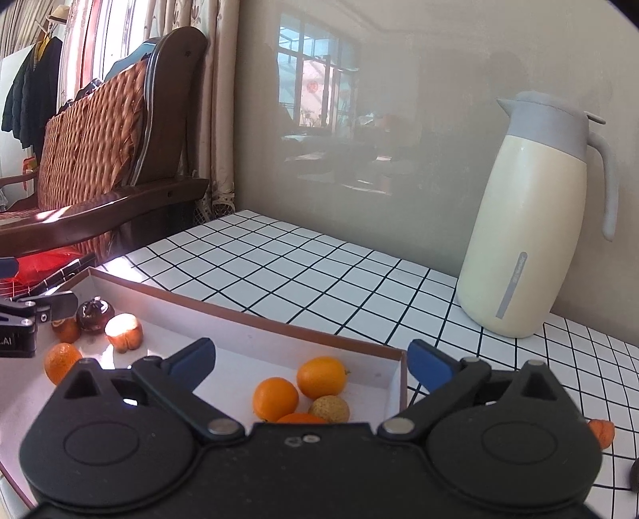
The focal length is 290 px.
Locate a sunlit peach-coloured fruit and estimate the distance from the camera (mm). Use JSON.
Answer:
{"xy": [124, 331], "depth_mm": 225}

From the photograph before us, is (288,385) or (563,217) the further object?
(563,217)

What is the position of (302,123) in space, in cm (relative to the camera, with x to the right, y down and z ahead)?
(-1.8, -26.8, 49.2)

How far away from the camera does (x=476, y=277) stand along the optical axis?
303mm

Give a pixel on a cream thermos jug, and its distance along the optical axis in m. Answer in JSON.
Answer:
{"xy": [531, 215], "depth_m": 0.234}

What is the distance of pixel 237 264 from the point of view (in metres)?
0.397

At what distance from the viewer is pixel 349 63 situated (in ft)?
1.316

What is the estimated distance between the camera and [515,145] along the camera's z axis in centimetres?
23.5

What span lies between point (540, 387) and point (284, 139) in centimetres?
55.4

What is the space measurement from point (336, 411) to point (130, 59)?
0.898m

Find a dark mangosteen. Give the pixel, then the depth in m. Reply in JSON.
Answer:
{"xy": [95, 315], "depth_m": 0.232}

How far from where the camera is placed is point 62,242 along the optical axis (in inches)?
13.30

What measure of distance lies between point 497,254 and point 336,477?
0.990 ft

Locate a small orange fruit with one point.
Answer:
[602, 433]

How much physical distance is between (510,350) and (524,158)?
20.6 centimetres

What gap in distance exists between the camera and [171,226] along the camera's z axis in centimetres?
55.6

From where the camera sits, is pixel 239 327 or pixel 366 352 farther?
pixel 239 327

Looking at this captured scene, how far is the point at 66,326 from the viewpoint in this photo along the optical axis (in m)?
0.213

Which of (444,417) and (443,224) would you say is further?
(443,224)

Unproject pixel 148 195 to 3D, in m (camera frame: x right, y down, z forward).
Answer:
(-0.289, -0.134, 0.456)

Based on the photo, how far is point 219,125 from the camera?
21.32 inches

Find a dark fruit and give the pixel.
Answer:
(635, 475)

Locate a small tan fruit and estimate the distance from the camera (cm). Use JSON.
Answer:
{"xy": [329, 409], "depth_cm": 18.2}
